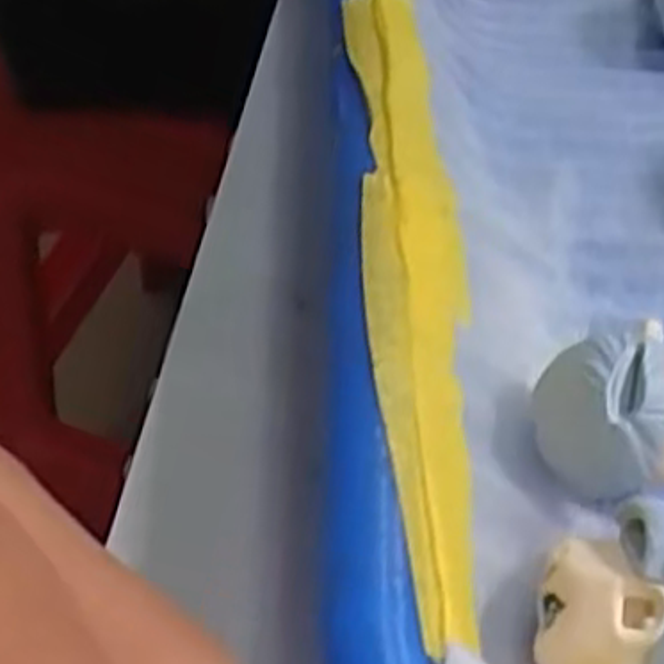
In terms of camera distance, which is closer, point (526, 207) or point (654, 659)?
point (654, 659)

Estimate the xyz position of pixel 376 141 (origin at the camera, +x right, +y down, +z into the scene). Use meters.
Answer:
(0.007, -0.030, 0.184)

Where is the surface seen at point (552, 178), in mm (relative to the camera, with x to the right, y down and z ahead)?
(41, -28, 213)

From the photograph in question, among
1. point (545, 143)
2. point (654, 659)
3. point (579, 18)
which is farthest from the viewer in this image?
point (579, 18)

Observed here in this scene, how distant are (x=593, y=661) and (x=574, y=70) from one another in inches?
5.18

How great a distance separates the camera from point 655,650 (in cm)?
14.1

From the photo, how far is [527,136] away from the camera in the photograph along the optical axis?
0.22m

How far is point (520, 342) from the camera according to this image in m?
0.18

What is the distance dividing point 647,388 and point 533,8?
12.1 centimetres

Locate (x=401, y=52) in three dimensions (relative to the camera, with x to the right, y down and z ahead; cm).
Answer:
(1.2, -4.7, 19.5)

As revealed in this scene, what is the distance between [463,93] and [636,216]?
0.04m

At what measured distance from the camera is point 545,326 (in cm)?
19.1

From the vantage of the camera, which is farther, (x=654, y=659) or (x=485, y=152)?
(x=485, y=152)

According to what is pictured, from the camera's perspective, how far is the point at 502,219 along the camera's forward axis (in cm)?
19.9

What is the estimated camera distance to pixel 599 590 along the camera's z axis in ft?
0.47

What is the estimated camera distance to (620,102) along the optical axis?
23.0 centimetres

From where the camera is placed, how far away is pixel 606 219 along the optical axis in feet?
0.68

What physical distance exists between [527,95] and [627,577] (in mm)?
113

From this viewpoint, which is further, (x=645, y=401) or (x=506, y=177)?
(x=506, y=177)

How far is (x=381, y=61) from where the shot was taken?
0.641 ft

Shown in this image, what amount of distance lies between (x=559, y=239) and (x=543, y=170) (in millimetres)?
18

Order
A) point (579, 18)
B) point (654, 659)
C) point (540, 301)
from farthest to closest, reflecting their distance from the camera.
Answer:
point (579, 18) → point (540, 301) → point (654, 659)

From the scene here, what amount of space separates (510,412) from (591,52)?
100 mm
